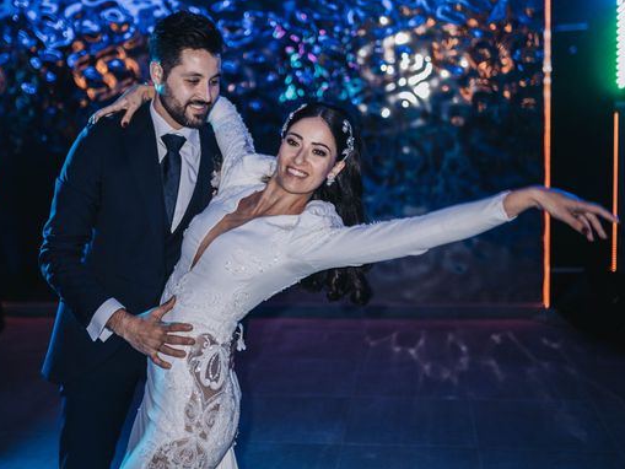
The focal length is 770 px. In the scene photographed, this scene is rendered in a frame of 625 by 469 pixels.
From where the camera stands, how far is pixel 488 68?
17.2ft

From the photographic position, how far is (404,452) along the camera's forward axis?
3.29m

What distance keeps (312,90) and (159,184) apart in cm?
348

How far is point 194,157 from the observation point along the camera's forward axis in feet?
7.19

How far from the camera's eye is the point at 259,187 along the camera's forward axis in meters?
2.09

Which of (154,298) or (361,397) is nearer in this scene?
(154,298)

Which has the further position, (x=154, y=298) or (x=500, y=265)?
(x=500, y=265)

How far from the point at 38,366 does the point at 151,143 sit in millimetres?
2915

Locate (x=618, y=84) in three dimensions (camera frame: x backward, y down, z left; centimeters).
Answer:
(-483, -94, -191)

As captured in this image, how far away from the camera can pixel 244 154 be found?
2.24m

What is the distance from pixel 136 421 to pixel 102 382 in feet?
0.49

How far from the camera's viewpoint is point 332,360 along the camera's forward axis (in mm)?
4548

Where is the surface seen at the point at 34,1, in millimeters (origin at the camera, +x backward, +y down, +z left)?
(-5457, -1693, 2019)

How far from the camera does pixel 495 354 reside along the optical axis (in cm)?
459

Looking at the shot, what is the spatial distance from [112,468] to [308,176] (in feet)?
5.99

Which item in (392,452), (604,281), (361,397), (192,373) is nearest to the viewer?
(192,373)

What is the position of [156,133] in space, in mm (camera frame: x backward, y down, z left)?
(-2090, -279, 430)

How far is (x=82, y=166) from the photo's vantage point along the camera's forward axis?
192cm

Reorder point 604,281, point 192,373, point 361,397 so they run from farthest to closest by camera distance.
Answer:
point 604,281, point 361,397, point 192,373

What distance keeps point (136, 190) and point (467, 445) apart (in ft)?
6.72

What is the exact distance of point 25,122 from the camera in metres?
5.58

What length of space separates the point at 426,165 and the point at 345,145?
3431 millimetres

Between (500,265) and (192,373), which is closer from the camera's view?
(192,373)
